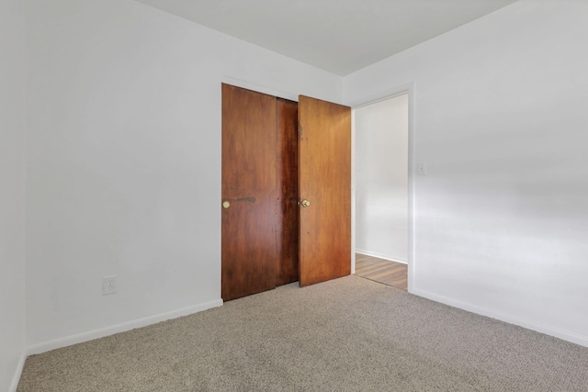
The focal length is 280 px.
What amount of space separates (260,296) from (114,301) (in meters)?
1.23

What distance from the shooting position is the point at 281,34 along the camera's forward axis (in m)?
2.59

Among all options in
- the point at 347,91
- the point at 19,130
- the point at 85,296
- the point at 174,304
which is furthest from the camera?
the point at 347,91

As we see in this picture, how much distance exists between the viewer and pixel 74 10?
1.90 meters

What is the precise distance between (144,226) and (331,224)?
1943 mm

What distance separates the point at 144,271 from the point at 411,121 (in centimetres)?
276

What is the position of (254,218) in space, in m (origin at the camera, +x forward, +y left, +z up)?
(2.86, 0.40, -0.23)

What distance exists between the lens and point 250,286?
2816 millimetres

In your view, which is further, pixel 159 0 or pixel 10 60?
pixel 159 0

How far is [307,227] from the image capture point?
3.07 m

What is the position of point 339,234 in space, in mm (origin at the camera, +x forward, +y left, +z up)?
(3389, -543, -461)

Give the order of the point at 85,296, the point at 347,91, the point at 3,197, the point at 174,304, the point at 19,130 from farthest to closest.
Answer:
the point at 347,91
the point at 174,304
the point at 85,296
the point at 19,130
the point at 3,197

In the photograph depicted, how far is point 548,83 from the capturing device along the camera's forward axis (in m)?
2.04

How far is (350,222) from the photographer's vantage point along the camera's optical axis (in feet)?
11.6

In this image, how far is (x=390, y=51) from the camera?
2.92 meters

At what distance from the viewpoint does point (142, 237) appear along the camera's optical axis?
85.6 inches

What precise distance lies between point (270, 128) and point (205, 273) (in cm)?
155

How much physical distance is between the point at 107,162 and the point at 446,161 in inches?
110

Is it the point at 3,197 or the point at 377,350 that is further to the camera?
the point at 377,350

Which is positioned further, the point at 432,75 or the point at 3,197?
the point at 432,75

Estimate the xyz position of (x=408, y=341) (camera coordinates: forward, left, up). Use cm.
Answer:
(191, -77, -98)

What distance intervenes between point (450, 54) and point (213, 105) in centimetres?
218

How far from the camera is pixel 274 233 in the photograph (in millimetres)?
3023
